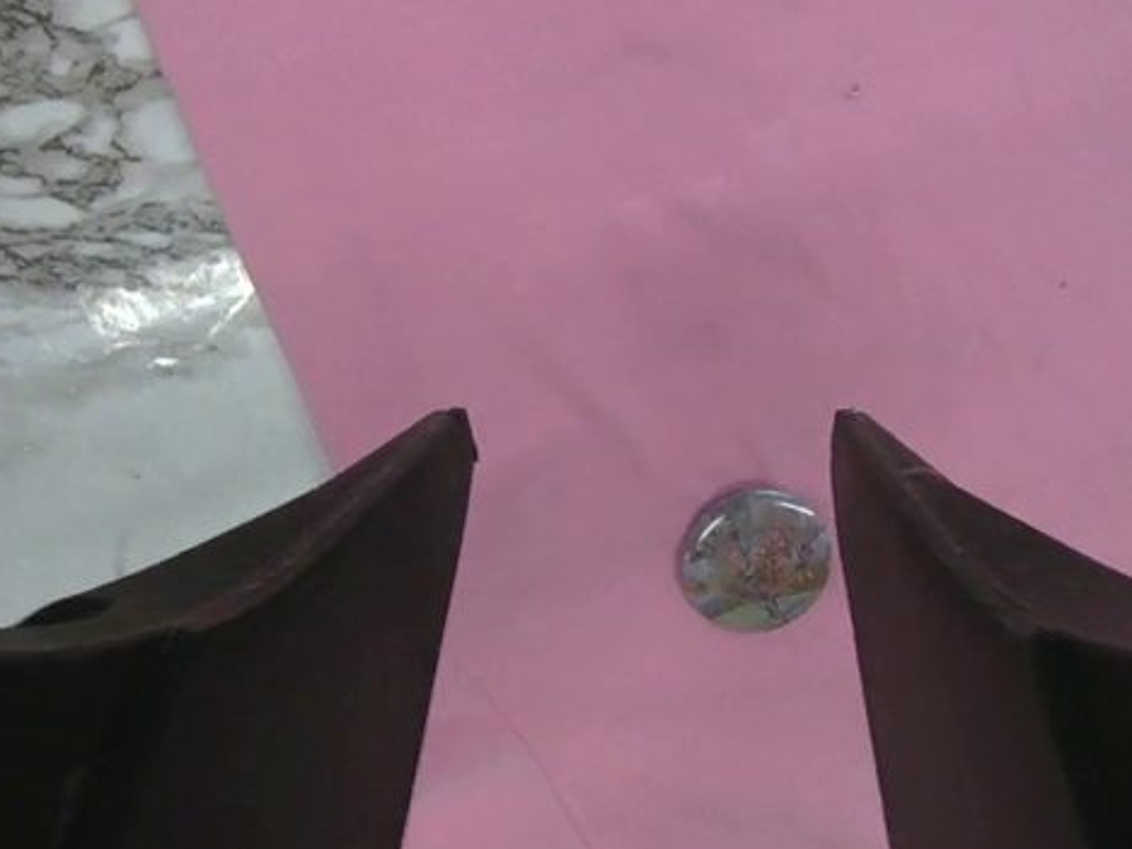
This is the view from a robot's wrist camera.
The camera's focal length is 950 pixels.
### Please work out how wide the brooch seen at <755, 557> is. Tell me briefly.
0.04 m, roughly.

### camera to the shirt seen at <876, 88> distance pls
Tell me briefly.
Roughly 0.28 m from the viewpoint.

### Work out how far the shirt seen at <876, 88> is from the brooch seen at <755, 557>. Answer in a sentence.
They're about 0.14 m apart.

